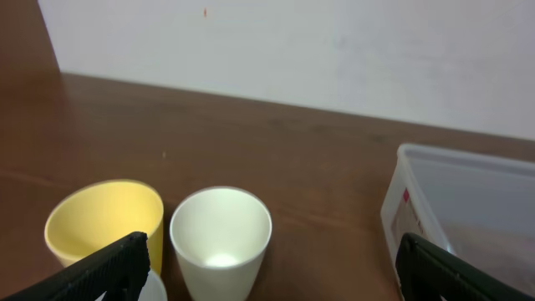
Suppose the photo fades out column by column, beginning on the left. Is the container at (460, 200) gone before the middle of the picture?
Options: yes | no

no

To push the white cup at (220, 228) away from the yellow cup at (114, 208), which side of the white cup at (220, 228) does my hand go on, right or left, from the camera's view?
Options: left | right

left

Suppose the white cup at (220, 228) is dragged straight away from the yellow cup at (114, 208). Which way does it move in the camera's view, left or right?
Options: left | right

right

